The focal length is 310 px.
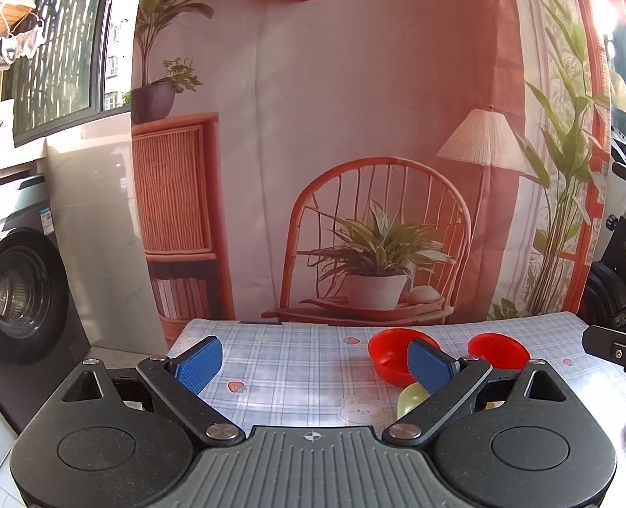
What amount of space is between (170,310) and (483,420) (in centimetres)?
74.6

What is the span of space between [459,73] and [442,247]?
15.34 inches

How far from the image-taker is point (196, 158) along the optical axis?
56.5 cm

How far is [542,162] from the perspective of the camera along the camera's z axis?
1.883 feet

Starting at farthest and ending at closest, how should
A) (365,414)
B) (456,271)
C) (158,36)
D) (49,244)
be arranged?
(49,244) > (456,271) > (158,36) > (365,414)

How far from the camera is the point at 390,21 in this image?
472 mm

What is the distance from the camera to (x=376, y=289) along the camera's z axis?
68.2 centimetres

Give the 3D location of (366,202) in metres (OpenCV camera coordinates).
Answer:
(0.107, -0.103, 0.612)

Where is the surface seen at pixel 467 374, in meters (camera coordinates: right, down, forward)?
(0.048, 0.037, 0.082)

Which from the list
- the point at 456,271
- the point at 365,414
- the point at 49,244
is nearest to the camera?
the point at 365,414

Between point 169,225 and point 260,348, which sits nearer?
point 260,348

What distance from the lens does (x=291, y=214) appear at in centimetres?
62.0

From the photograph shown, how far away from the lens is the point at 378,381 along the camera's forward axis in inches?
17.86

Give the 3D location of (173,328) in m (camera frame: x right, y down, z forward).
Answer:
(-0.350, 0.185, 0.706)

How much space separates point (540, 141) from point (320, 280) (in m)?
0.629

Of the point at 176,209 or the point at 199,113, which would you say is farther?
the point at 176,209

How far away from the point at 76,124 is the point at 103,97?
0.176m

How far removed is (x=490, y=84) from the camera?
51.1 centimetres

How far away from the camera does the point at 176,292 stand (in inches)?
26.40

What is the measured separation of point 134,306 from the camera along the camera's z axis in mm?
1121

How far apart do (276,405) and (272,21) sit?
67.3cm

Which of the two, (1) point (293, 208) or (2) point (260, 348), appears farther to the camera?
(1) point (293, 208)

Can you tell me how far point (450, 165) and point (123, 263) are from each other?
1147mm
